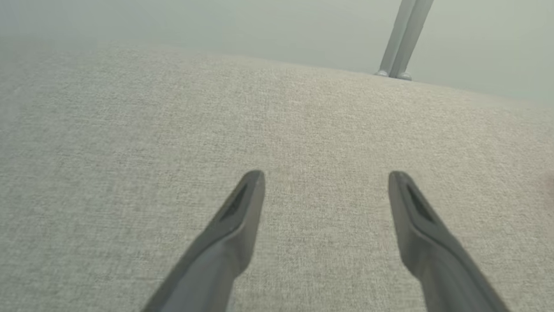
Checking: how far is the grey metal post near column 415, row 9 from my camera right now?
60.2 centimeters.
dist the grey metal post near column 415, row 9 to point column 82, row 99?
60.8 centimeters.
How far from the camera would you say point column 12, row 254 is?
15.0 centimeters.
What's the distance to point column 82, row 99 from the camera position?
24.6 centimeters.
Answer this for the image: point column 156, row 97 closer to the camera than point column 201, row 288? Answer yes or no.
No.
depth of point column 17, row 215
16.6 centimeters.
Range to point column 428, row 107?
29.8 centimeters.
